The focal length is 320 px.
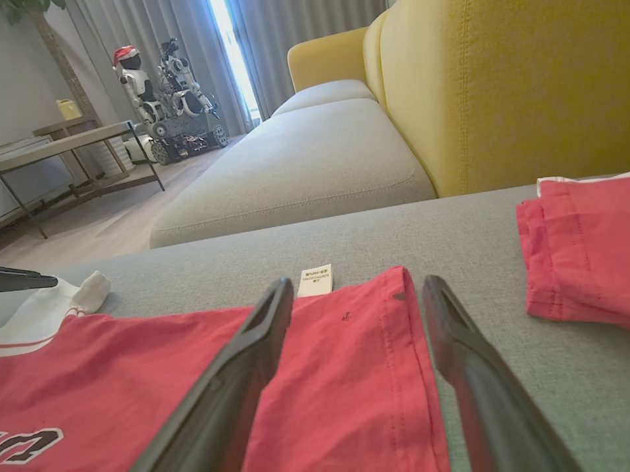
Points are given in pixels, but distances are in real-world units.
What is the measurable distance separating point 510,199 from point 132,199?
245.4cm

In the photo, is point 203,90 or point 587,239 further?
point 203,90

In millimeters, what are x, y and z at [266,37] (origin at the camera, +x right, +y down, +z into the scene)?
(-457, -1908, 3311)

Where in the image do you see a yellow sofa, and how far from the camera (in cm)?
(524, 84), 40.8 cm

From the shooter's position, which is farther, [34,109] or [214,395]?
[34,109]

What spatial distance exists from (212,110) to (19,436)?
133.88 inches

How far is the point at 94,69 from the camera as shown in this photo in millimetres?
3394

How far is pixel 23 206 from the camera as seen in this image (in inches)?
78.35

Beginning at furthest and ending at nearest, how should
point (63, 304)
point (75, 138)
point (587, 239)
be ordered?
1. point (75, 138)
2. point (63, 304)
3. point (587, 239)

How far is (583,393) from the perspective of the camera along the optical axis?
13.1cm

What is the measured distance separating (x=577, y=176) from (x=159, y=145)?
335.8cm

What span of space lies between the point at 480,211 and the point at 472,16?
10.46 inches

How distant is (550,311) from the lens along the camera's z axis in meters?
0.165

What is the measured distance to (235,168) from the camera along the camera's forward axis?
2.519ft

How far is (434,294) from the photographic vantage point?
0.304 feet

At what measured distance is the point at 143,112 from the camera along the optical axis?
336.6cm

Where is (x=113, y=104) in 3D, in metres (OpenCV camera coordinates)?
(-2.020, -1.319, 3.571)

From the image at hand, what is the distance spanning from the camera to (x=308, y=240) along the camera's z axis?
0.344 meters
